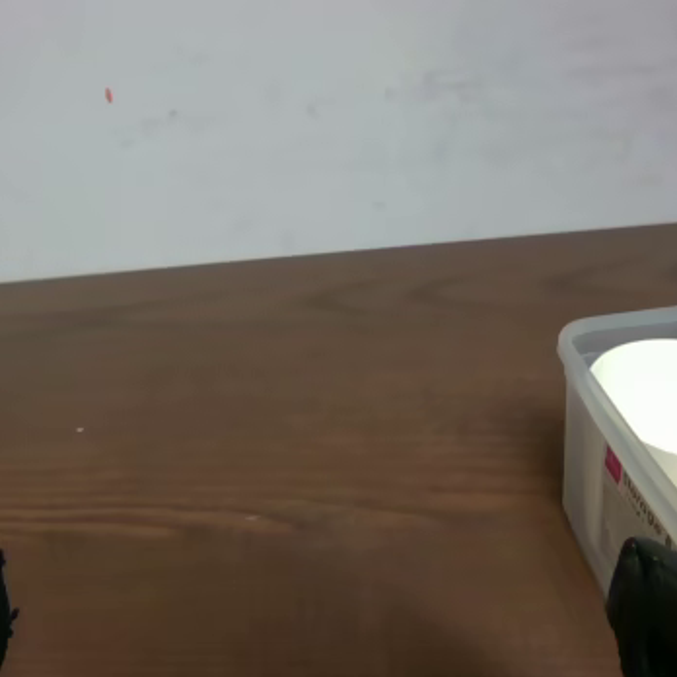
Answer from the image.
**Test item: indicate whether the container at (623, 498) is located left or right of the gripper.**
Hmm, right.

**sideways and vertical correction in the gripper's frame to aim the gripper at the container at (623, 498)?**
It's 0.115 m to the right and 0.070 m down in the gripper's frame.

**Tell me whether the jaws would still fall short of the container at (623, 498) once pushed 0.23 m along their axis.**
No.

